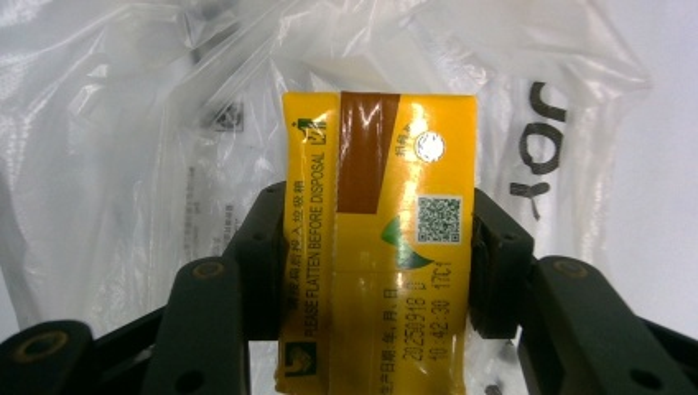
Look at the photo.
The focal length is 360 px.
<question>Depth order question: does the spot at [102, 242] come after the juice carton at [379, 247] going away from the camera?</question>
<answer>yep</answer>
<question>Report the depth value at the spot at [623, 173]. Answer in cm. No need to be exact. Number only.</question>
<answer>19</answer>
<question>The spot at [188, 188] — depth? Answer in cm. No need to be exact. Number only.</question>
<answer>19</answer>
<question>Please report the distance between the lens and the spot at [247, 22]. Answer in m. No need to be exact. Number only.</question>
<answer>0.15</answer>
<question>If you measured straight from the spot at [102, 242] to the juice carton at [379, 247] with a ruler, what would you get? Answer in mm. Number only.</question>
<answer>168</answer>
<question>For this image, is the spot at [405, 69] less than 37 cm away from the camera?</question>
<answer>yep</answer>
